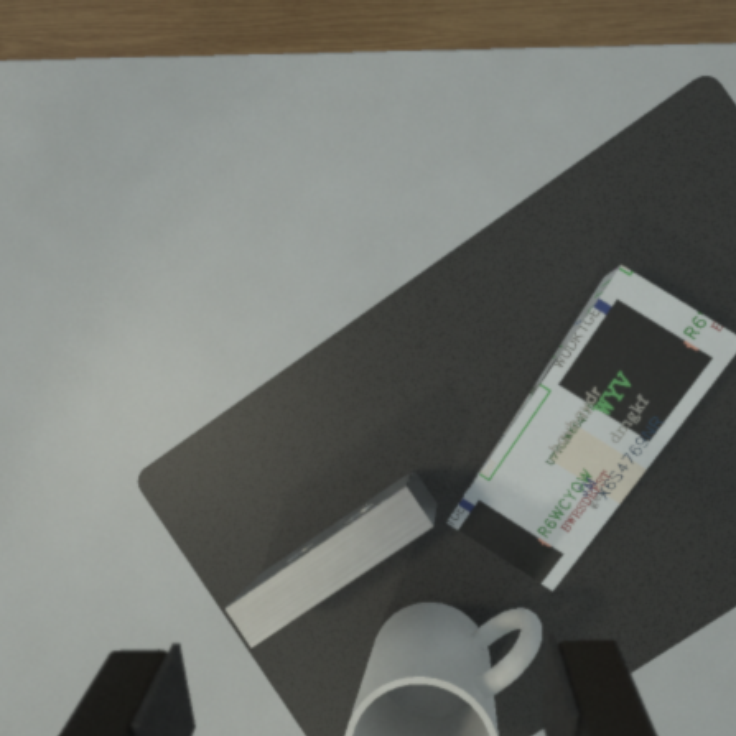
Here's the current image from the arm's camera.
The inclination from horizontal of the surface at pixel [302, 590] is 0 deg.
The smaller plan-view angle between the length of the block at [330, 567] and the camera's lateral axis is 35 deg.
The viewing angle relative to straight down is 8 deg.
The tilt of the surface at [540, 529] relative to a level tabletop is 13 deg.
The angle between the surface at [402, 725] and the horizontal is 90 deg.
